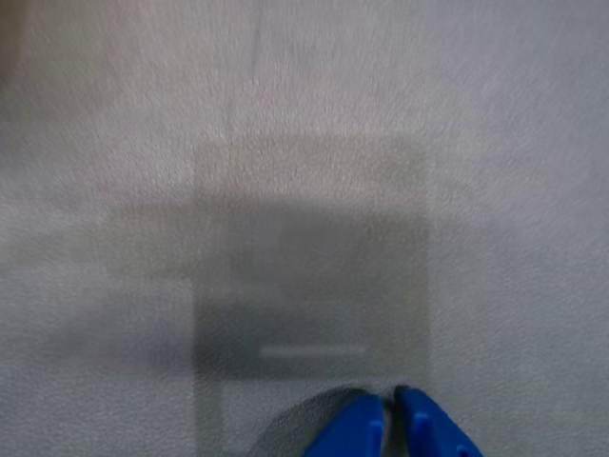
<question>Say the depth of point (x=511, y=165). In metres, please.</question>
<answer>Estimated at 0.104 metres.</answer>
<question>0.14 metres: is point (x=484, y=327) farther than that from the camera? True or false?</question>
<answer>false</answer>
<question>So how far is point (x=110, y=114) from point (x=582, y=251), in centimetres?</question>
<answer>My estimate is 14.9 centimetres.</answer>
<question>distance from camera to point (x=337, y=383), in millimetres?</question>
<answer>Looks like 94 millimetres.</answer>
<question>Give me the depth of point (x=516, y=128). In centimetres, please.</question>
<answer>Roughly 10.5 centimetres from the viewpoint.</answer>
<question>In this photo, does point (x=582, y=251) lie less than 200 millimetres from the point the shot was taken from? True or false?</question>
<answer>true</answer>
